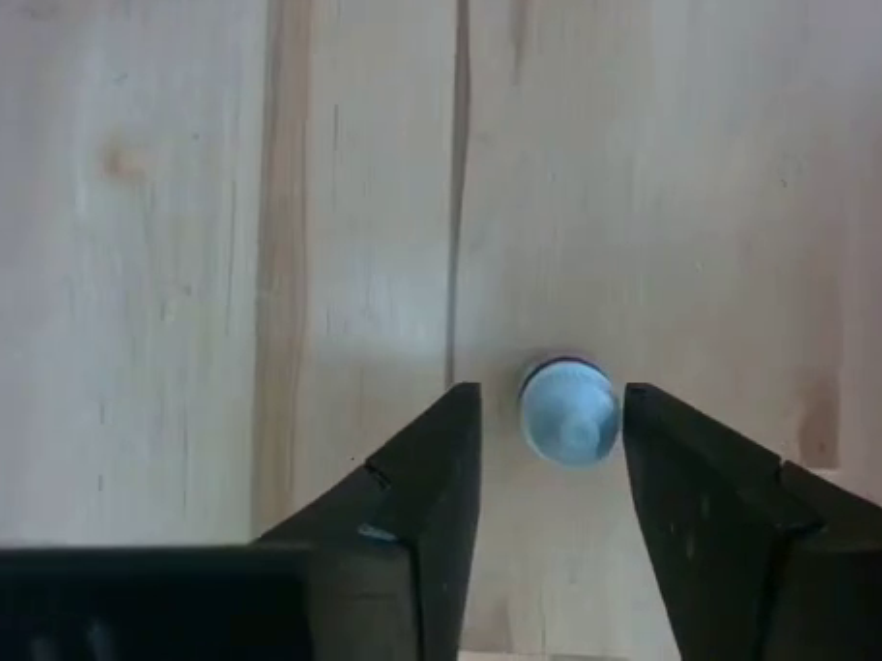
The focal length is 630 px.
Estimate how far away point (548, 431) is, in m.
0.12
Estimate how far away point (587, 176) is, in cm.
14.0
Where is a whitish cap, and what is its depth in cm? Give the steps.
Pixel: (569, 410)
Endpoints: (570, 358), (570, 466)
Apparent size = 466 − 358 = 108 px
Actual size ≈ 2.1 cm
Depth = focal length × actual size ÷ apparent size = 630 × 2.1 ÷ 108 = 12.2 cm
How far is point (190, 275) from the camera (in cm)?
14.3
